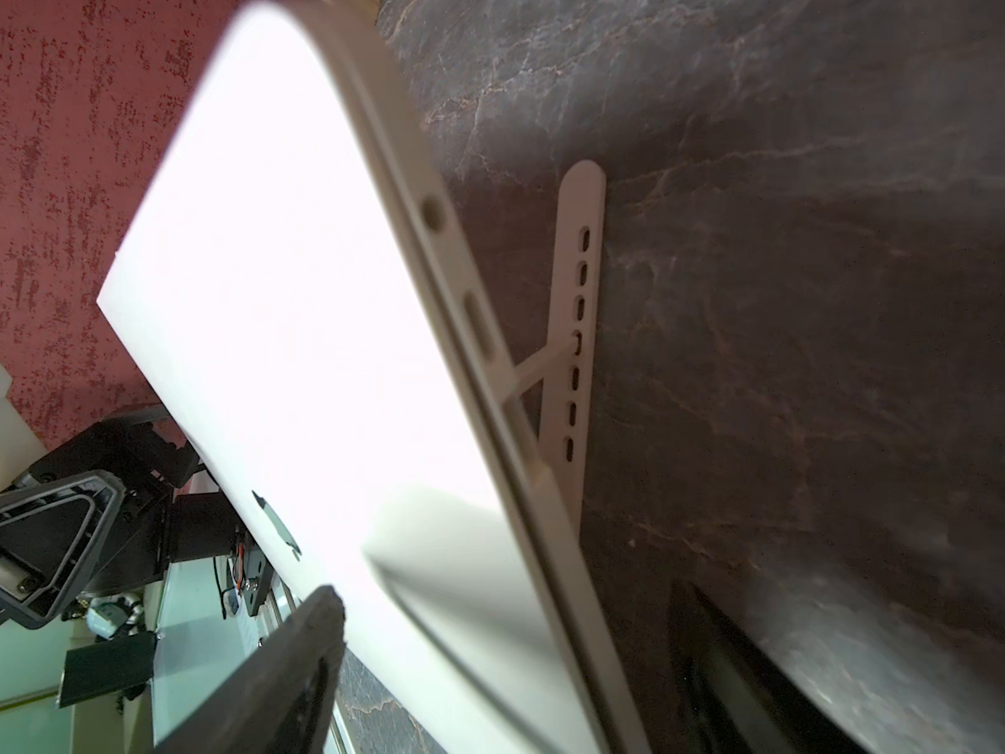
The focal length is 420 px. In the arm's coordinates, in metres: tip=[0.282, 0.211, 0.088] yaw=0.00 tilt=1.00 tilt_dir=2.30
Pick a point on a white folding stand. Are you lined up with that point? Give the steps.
White folding stand: pixel (575, 338)
Spot straight below the gripper: (661, 562)
Error right in the image ≈ -0.028 m
Error up in the image ≈ 0.080 m
Image right, in the arm's axes = (cos(yaw), sin(yaw)) = (cos(0.00), sin(0.00)) = (1.000, 0.000)
Image up, in the arm's axes = (-sin(yaw), cos(yaw)) = (0.000, 1.000)
Move = error right × image right + error up × image up = -0.028 × (1.000, 0.000) + 0.080 × (0.000, 1.000) = (-0.028, 0.080) m
Target = tip + move = (0.282, 0.211) + (-0.028, 0.080) = (0.254, 0.291) m
Distance to move = √((-0.028)² + 0.080²) = 0.085 m
Lined up (within 0.02 m)? 0.085 ≥ 0.02, so no
